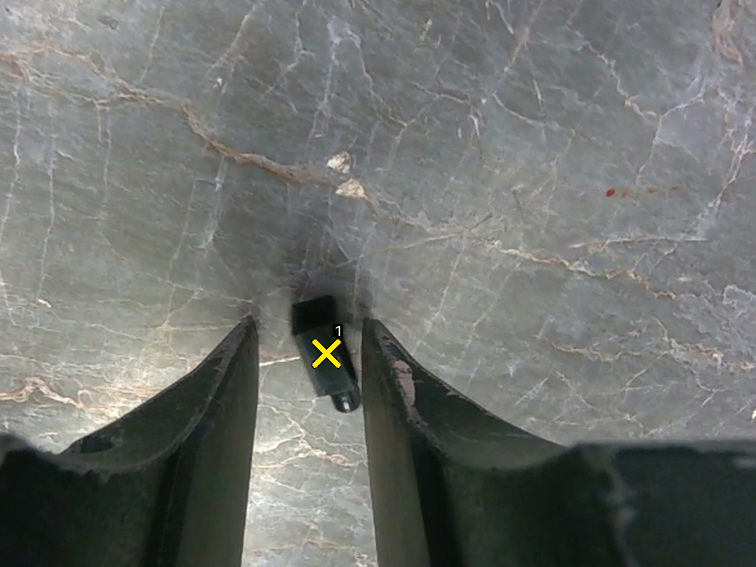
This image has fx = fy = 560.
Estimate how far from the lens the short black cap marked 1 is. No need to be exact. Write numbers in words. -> Six inches
